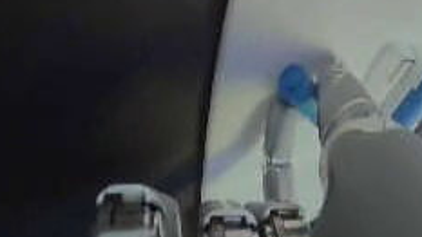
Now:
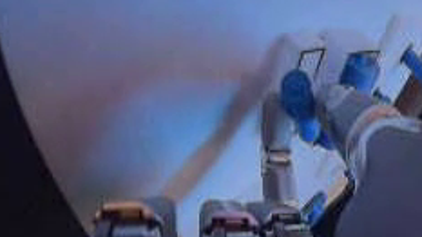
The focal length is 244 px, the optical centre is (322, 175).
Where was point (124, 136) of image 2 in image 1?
[272, 83]
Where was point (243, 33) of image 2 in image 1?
[371, 33]
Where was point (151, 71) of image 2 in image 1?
[313, 39]
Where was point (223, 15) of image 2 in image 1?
[367, 16]
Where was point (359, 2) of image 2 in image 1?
out of view
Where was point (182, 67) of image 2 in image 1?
[330, 44]
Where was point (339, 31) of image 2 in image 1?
[419, 48]
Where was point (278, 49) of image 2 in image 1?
[383, 51]
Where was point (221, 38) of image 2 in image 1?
[359, 32]
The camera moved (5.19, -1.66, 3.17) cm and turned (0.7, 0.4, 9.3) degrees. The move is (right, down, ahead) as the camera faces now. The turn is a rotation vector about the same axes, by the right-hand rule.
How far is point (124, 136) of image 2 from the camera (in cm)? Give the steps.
In image 1: (272, 83)
Lens distortion: too large to triangulate
Depth ≈ 8.0 cm
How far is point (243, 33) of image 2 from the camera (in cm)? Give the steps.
In image 1: (371, 33)
Lens distortion: too large to triangulate
Depth ≈ 9.9 cm
